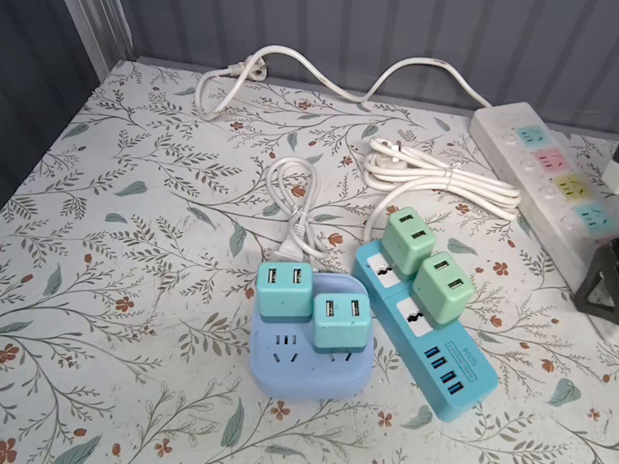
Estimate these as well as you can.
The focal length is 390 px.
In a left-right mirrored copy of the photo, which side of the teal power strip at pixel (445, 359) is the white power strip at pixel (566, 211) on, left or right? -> Left
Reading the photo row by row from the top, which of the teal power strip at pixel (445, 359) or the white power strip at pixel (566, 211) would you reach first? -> The white power strip
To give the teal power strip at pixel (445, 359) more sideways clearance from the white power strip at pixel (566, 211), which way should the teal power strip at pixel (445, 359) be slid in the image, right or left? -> Left
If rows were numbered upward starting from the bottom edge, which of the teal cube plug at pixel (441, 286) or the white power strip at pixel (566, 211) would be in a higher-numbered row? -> The white power strip
